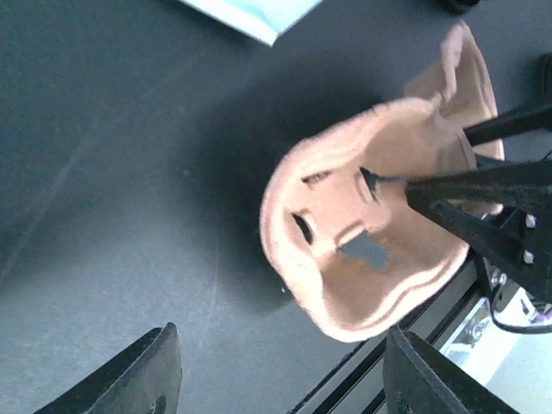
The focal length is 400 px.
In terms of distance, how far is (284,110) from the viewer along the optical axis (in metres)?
0.226

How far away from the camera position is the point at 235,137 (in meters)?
0.208

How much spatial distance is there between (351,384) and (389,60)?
8.69 inches

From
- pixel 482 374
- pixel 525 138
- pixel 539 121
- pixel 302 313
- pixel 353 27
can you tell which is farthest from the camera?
pixel 525 138

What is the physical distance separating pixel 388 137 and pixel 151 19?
123 mm

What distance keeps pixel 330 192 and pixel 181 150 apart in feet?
0.264

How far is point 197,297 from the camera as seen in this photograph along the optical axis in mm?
194

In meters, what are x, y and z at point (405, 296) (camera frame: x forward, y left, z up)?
(0.197, -0.064, -0.044)

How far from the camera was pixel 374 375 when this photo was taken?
0.266 meters

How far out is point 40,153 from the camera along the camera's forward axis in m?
0.156

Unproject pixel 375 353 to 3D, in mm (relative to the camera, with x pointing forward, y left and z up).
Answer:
(268, -67, -99)

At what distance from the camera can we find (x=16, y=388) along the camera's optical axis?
0.490 feet

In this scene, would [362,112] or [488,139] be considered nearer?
[488,139]

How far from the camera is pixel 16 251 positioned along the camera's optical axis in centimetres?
15.0

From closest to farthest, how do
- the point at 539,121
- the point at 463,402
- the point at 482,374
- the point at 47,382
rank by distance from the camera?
the point at 463,402 → the point at 47,382 → the point at 539,121 → the point at 482,374

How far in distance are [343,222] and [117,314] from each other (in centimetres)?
12.3

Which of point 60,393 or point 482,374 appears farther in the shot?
point 482,374

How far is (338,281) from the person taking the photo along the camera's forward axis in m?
0.213

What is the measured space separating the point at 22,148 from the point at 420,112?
0.168 m

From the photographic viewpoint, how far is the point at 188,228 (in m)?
0.191

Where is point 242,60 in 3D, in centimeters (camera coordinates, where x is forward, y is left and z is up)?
(21.1, 1.8, 7.7)

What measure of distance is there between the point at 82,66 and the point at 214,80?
6.0 cm
